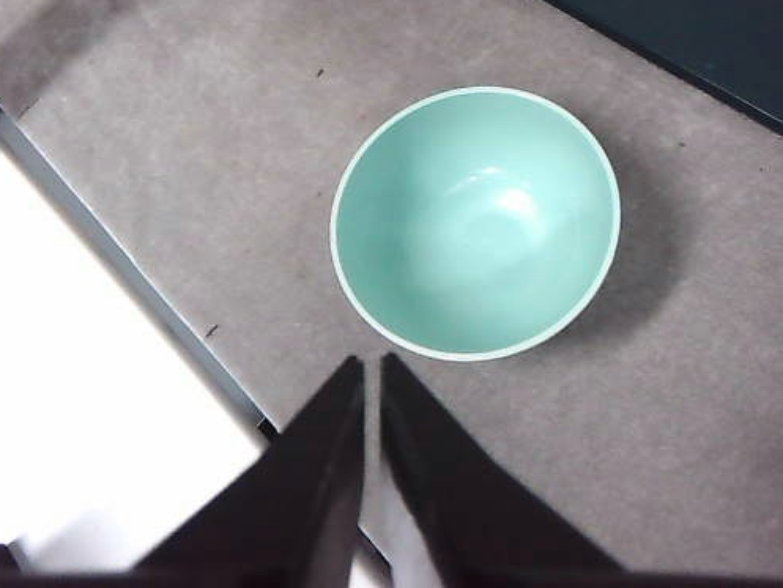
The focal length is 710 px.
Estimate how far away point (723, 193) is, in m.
0.32
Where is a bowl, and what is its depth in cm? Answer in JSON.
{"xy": [476, 210], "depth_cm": 35.1}
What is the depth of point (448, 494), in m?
0.08
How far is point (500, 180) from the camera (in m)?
0.35
